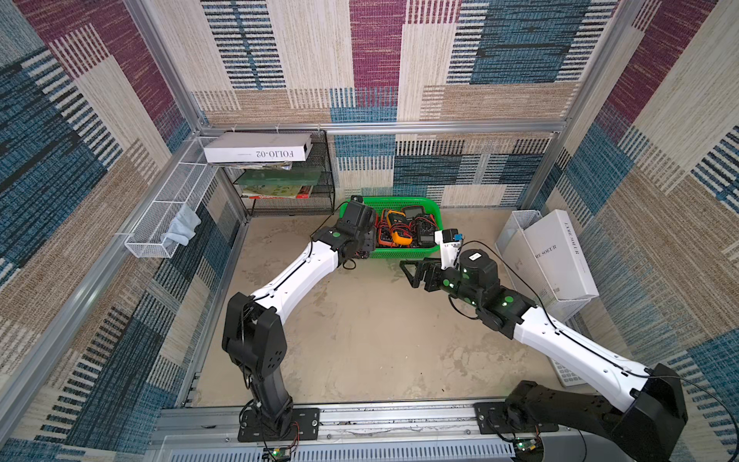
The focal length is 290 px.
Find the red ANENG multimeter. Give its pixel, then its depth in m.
(410, 212), 1.092 m
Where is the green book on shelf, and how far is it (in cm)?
(274, 182), 94.8 cm
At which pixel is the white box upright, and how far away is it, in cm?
(555, 245), 85.1 cm
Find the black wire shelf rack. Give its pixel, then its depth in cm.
(324, 197), 103.0 cm
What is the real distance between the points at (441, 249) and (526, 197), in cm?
74.1
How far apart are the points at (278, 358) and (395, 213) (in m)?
0.675
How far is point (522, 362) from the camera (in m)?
0.847
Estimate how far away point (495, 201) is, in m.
1.249
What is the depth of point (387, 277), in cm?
105.2
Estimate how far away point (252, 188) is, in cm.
102.8
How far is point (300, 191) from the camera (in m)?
1.029
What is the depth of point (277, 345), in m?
0.479
